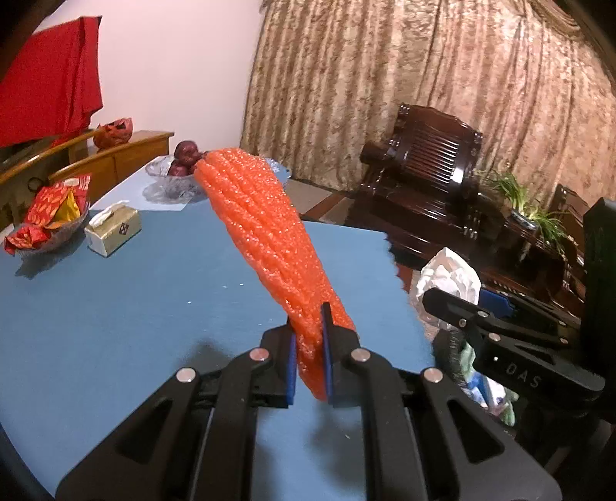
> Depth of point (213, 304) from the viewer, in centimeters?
33 centimeters
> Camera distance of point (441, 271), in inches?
6 inches
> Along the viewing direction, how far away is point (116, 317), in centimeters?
26 centimeters
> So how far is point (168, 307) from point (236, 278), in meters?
0.13 meters
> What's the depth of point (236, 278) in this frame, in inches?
15 inches
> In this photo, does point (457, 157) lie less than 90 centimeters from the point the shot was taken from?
No
